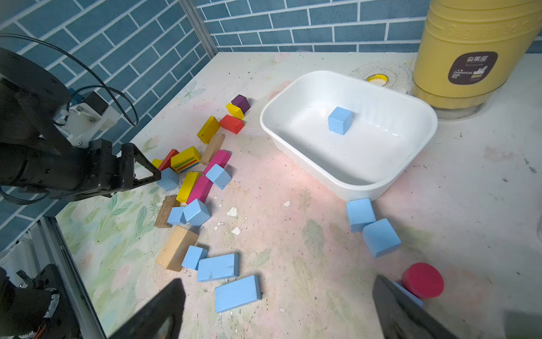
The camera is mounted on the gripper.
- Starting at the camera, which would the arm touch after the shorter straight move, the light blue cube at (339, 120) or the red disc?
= the red disc
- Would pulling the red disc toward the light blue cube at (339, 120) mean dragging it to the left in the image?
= yes
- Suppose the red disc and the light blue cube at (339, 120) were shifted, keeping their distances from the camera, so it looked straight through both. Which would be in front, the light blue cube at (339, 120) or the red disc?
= the red disc
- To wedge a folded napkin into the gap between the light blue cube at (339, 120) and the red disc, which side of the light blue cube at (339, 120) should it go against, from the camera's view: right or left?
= right
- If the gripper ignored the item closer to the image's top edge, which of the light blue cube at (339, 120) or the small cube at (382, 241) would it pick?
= the small cube
